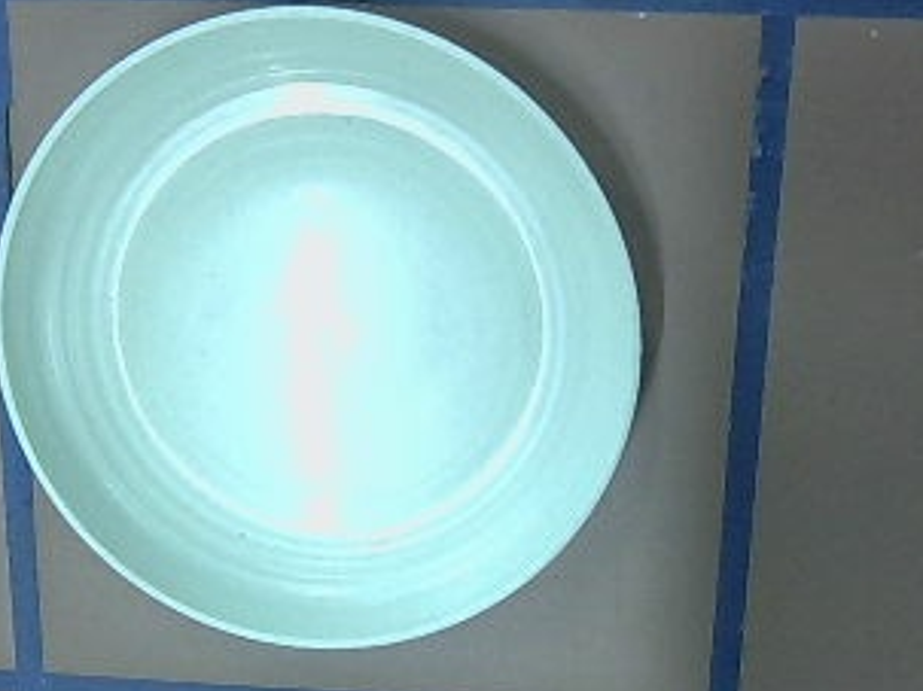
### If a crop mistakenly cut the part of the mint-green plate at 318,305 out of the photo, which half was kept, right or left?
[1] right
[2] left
1

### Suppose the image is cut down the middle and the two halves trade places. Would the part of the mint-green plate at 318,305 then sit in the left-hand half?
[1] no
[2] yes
1

